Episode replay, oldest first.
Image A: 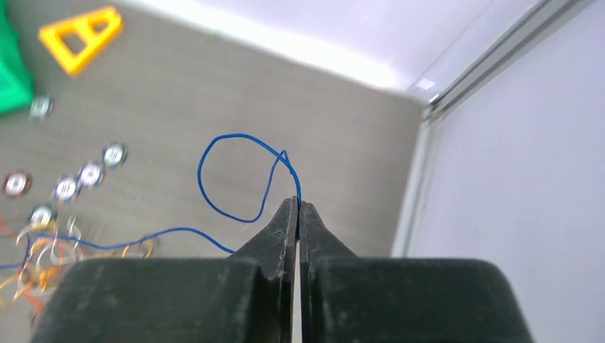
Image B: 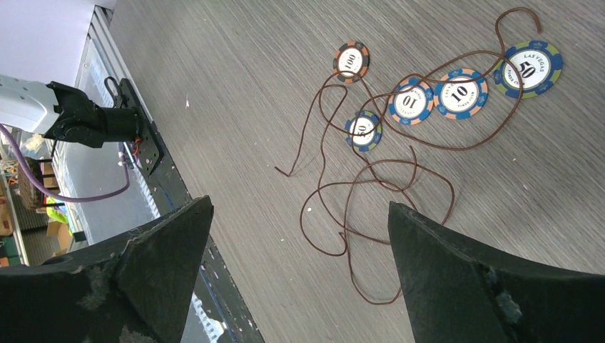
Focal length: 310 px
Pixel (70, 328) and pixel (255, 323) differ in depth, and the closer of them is pixel (70, 328).
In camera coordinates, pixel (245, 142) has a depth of 413 millimeters.
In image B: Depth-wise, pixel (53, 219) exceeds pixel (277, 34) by 2346 millimeters.
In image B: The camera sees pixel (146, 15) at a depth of 545 millimeters.
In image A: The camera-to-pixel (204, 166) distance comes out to 512 millimeters.
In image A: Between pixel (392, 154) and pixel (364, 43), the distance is 200 millimeters.
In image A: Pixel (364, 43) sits 537 millimeters from the camera.
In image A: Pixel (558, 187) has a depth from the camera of 293 millimeters.
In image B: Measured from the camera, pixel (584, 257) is 211 millimeters away.
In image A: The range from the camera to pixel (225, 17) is 574 millimeters.
